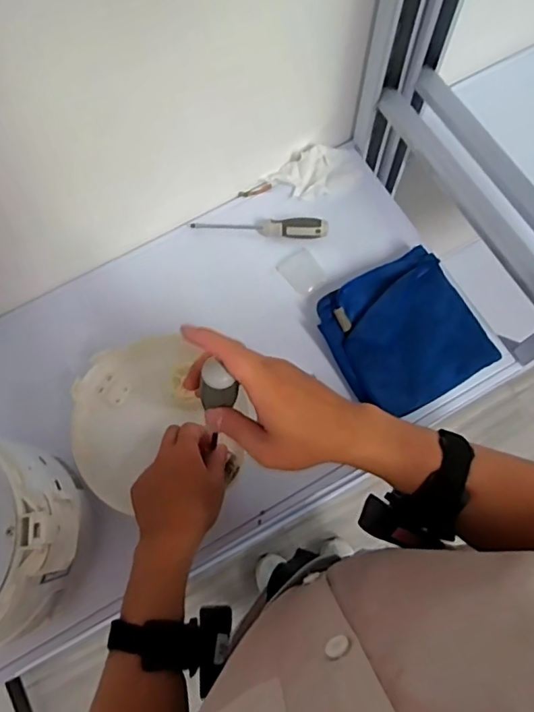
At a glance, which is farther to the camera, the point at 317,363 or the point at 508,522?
the point at 317,363

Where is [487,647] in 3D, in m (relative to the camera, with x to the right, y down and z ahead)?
(0.113, 0.149, 0.268)

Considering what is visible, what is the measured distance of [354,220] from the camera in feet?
2.390

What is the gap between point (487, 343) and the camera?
2.154 feet

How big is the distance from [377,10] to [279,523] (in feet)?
4.276

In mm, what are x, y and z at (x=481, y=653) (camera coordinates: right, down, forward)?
(109, 151, 266)

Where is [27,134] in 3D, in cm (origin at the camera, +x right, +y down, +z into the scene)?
(-27.6, -25.6, 60.7)

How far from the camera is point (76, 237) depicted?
2.297 feet

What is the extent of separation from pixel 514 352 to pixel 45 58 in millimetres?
650

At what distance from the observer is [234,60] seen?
0.614 metres

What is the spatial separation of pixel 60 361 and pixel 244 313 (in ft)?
0.819

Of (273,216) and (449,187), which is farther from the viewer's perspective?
(273,216)

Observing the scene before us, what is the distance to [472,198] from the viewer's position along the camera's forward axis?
624 mm

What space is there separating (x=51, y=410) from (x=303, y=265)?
0.377 m

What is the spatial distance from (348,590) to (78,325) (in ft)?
1.624

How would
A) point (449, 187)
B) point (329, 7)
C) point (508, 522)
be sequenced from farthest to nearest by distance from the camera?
point (449, 187) > point (329, 7) > point (508, 522)

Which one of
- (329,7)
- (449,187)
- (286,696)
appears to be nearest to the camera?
(286,696)

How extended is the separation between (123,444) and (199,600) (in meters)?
1.007

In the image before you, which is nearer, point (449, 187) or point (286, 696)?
point (286, 696)

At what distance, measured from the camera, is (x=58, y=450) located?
0.639 m

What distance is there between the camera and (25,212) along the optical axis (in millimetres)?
657

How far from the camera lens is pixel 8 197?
2.081 feet

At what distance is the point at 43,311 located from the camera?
0.713m
